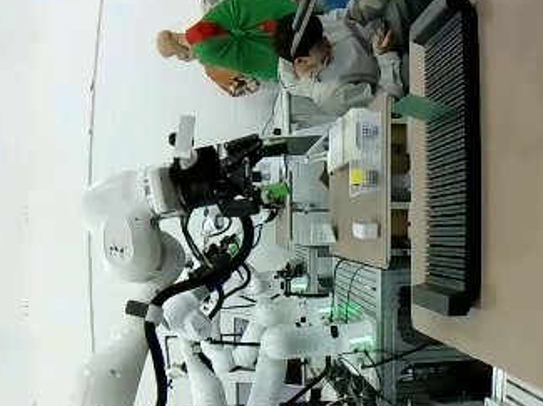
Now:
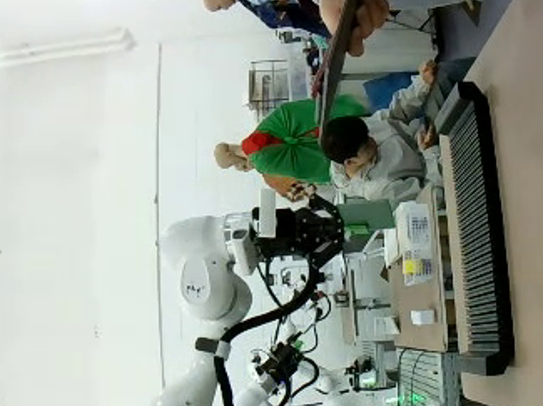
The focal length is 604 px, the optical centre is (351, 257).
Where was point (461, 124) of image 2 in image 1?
[443, 35]
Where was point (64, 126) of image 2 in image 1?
[4, 8]
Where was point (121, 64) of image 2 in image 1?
out of view
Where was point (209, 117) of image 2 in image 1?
[154, 5]
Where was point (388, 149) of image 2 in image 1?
[341, 50]
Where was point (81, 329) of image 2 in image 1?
[10, 220]
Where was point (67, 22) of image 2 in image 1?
out of view
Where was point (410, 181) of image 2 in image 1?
[362, 86]
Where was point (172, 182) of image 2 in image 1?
[112, 70]
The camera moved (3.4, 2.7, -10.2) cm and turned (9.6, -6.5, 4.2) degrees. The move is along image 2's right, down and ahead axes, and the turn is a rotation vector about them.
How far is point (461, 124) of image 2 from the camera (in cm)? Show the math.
Match in image 1: (443, 35)
Lens distortion: too large to triangulate
Estimated depth ≈ 102.0 cm
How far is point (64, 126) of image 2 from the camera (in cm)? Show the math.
Match in image 1: (4, 8)
Lens distortion: too large to triangulate
Estimated depth ≈ 534.2 cm
